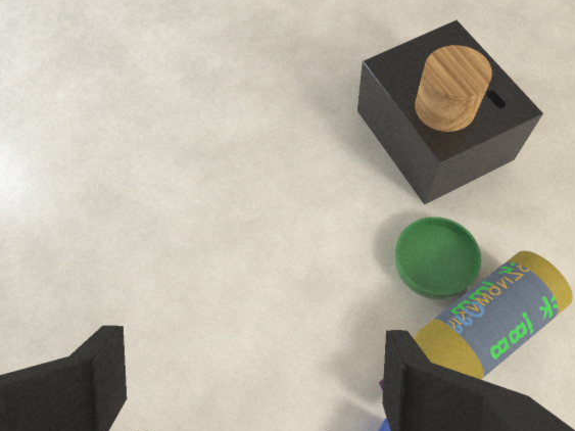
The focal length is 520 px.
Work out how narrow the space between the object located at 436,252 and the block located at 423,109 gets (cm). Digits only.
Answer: 1.9
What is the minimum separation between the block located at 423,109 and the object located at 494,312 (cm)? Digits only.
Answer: 7.8
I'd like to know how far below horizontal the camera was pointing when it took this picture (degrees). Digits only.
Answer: 64
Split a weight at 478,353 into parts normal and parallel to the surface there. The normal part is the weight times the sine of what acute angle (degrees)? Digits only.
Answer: 63
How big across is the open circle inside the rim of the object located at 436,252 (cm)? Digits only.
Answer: 6.4
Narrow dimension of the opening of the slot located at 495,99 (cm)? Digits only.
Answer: 0.8
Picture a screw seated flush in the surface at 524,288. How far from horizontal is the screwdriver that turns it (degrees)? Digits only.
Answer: 85
